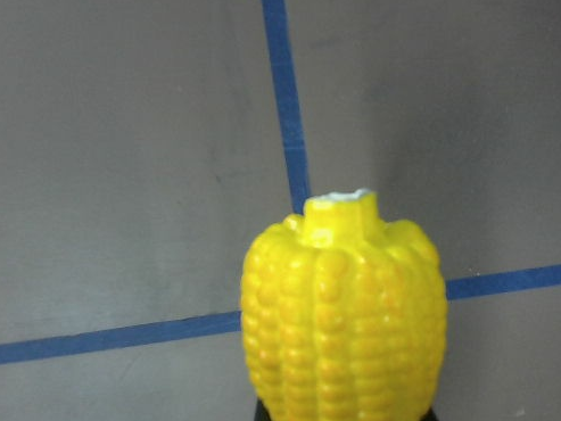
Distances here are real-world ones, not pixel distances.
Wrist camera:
<question>how far between the spot at x=47, y=120 and the spot at x=454, y=156
Reply in plain English.</question>
<answer>Just about 185 millimeters.</answer>
<question>Where along the depth axis is the spot at x=319, y=62, counting from the camera? Reply in plain English.</question>
<answer>235 millimeters.</answer>
<question>Please tell me the depth of the spot at x=40, y=372 as seen from the camera. Reply in plain English.</question>
<answer>That's 259 millimeters.</answer>
<question>What's the as-the-crow-flies distance from the spot at x=319, y=62 to the spot at x=151, y=380? Reply in plain English.</question>
<answer>I get 170 millimeters.</answer>
<question>Please report the distance between the lens and the spot at x=145, y=413. Reply in plain English.</question>
<answer>Close to 261 millimeters.</answer>
